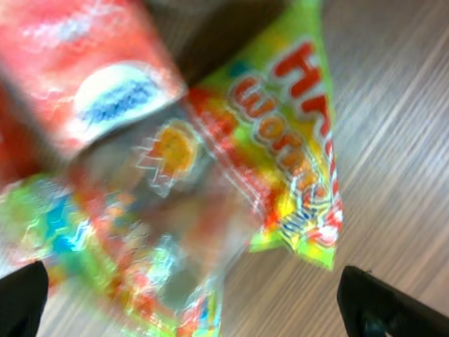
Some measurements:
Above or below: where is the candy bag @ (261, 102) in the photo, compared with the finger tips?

above

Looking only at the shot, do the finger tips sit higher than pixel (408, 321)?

yep

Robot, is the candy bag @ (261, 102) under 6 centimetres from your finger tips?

nope

